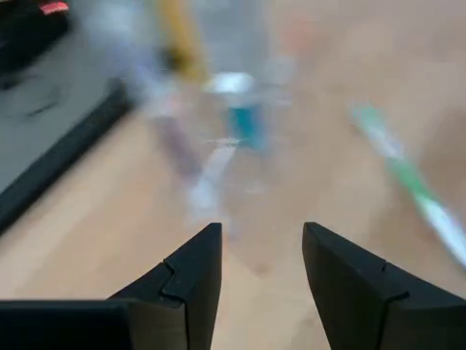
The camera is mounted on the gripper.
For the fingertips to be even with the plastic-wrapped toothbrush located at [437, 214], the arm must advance 0.13m.
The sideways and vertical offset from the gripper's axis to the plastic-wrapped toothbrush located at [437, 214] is 0.16m to the right and 0.06m down.
